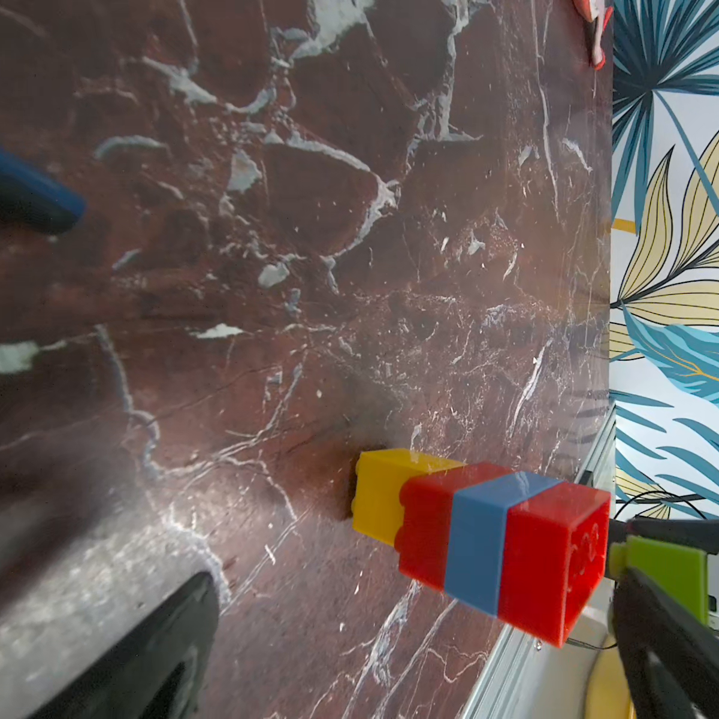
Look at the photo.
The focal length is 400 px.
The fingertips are 0.075 m off the tabletop.
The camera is 0.127 m above the tabletop.
